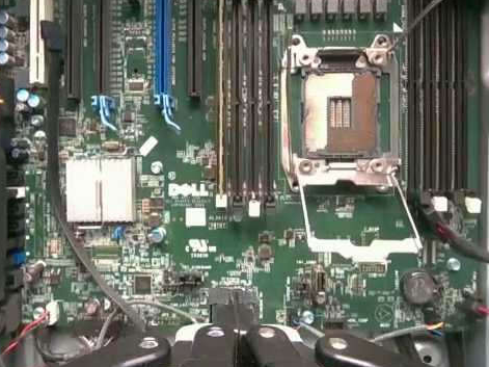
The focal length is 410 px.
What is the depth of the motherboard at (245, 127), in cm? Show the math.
Actual span ≈ 31.1 cm
Edges: (15, 128), (477, 126)
Apparent span = √((477 - 15)² + (128 - 126)²) = 462 px
Depth = focal length · actual span / apparent span = 410 · 31.1 / 462 = 27.6 cm
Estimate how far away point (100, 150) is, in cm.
27.9
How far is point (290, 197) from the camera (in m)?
0.273
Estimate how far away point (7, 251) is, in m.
0.269
